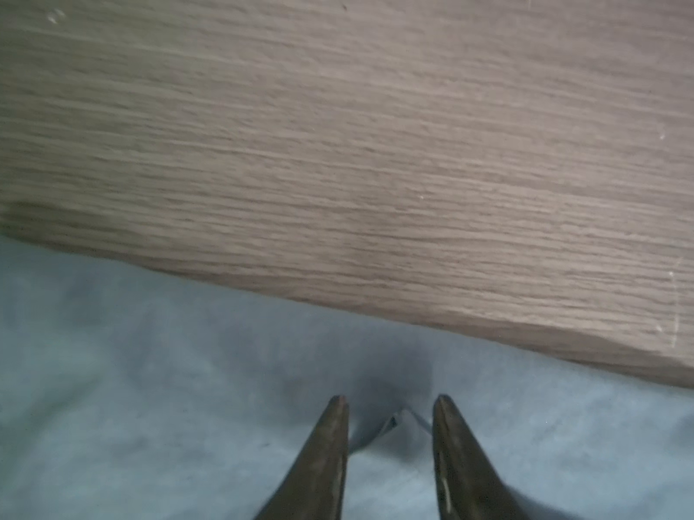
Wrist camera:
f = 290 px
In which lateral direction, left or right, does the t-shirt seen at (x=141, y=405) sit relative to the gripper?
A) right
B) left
B)

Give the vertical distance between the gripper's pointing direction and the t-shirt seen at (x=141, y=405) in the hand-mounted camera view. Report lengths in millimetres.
1 millimetre up

